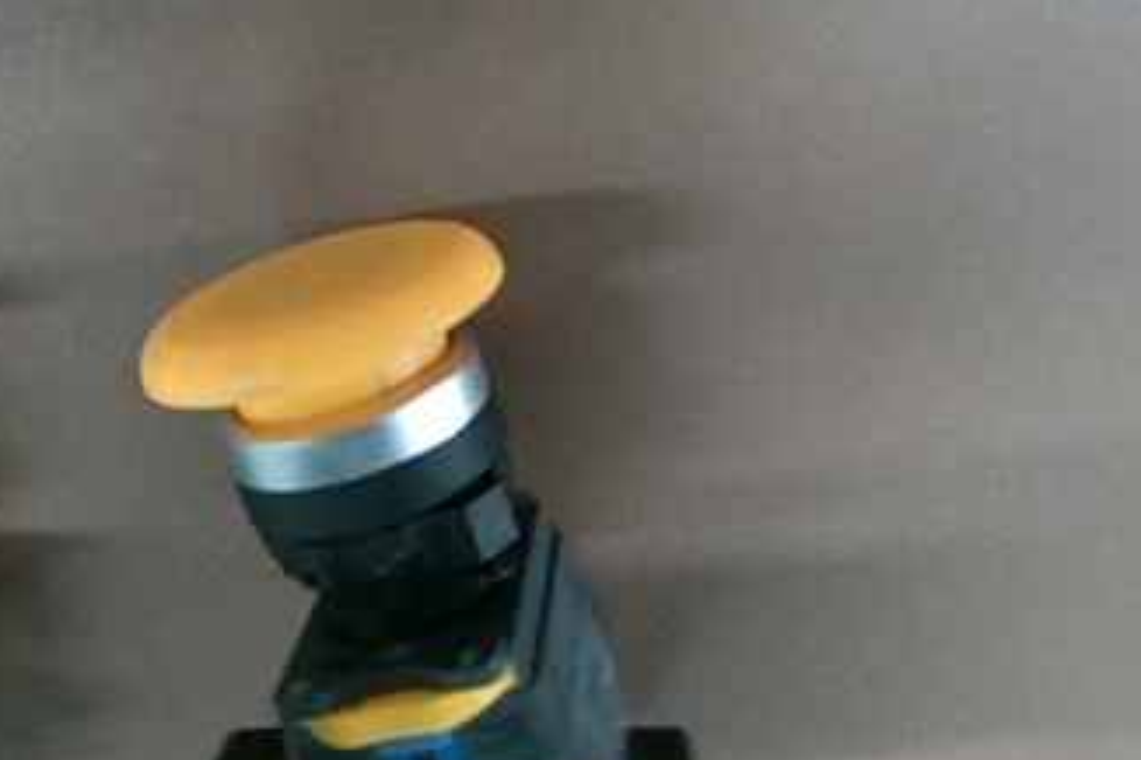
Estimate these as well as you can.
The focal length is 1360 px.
Give me a length estimate for the yellow button @ 330,320. In inches, please. Digits only. Answer: 1.6
Depth estimate for the yellow button @ 330,320, please. In inches, please. Digits only. Answer: 5.5
